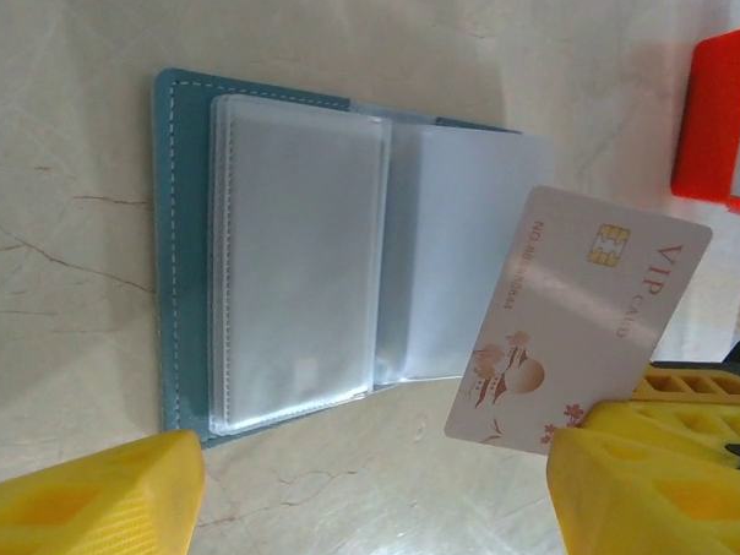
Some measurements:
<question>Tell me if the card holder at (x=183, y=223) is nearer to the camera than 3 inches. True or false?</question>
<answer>false</answer>
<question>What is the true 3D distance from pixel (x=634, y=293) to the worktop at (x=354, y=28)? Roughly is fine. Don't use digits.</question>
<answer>five inches</answer>
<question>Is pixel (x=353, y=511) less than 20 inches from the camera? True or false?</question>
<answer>true</answer>
